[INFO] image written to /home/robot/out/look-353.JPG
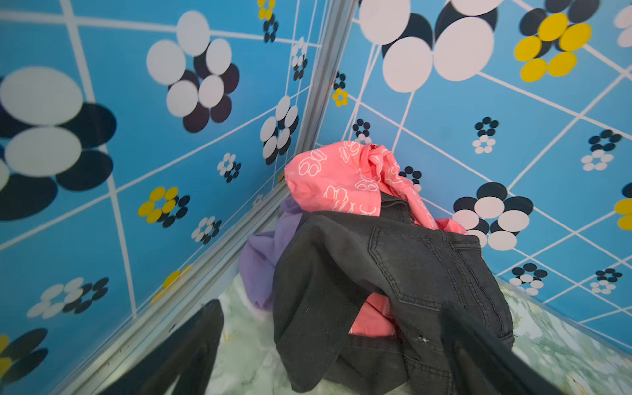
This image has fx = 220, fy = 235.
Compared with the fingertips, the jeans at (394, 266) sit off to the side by 3.5 inches to the right.
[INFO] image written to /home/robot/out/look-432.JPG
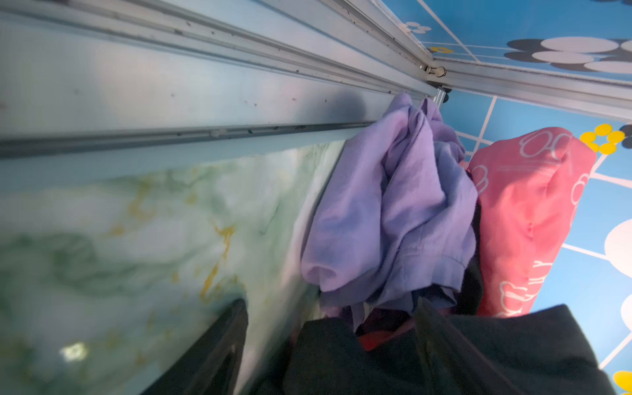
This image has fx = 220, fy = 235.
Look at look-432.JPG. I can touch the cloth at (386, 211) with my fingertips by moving 1.5 inches to the right, 0.5 inches up and 2.2 inches forward.
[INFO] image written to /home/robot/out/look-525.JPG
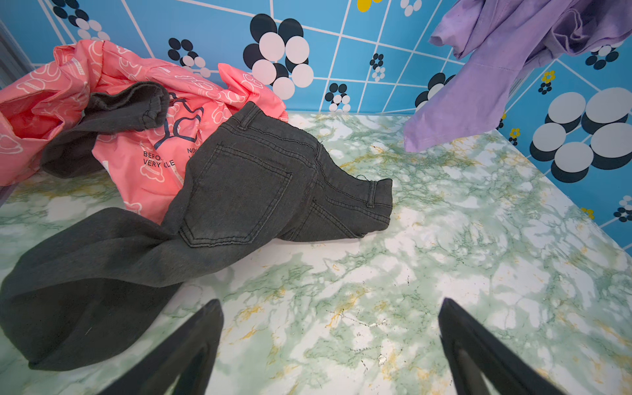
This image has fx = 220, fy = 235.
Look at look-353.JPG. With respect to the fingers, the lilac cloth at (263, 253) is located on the left.
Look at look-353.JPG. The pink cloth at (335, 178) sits 11.8 inches from the gripper's fingertips.
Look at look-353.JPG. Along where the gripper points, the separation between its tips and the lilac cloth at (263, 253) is 8.8 inches.
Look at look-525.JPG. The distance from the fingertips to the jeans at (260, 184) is 9.6 inches.
